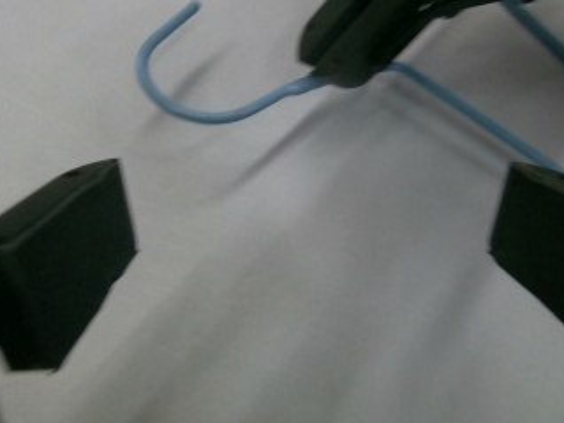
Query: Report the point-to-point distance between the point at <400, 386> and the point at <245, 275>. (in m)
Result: 0.063
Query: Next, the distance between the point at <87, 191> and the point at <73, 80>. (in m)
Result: 0.109
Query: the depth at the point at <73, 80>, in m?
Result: 0.159
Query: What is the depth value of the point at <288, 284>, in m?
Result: 0.134
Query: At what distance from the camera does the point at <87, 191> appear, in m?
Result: 0.075
